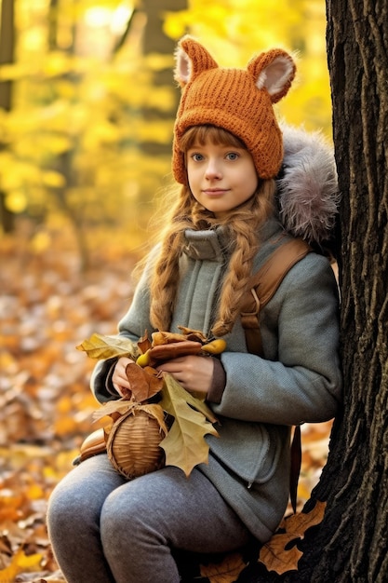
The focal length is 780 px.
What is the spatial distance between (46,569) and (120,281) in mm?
7103

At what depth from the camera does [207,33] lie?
29.7 ft

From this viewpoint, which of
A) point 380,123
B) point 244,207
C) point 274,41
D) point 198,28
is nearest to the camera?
point 380,123

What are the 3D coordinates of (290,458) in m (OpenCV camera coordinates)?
(0.35, 0.61, 2.82)

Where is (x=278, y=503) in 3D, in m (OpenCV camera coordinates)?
(0.29, 0.72, 2.66)

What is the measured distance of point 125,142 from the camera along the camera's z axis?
15.3 metres

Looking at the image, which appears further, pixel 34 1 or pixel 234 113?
pixel 34 1

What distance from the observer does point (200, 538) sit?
245 centimetres

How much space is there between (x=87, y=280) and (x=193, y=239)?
7.91 metres

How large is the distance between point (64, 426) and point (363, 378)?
3.26 metres

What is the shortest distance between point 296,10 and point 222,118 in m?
5.64

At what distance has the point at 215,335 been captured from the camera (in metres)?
2.66

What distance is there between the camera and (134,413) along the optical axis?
2.48m

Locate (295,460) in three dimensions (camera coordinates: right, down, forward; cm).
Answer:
(37, 61, 280)

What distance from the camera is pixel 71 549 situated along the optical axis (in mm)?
2412

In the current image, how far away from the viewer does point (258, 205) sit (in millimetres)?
2734

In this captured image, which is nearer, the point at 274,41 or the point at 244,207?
the point at 244,207

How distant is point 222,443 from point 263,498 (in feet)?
0.75

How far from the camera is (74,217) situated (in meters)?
11.0

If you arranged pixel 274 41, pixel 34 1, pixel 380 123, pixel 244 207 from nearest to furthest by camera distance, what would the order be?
pixel 380 123 → pixel 244 207 → pixel 274 41 → pixel 34 1

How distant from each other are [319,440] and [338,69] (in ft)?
8.92

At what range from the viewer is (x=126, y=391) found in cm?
268

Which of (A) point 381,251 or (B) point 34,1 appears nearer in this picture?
(A) point 381,251
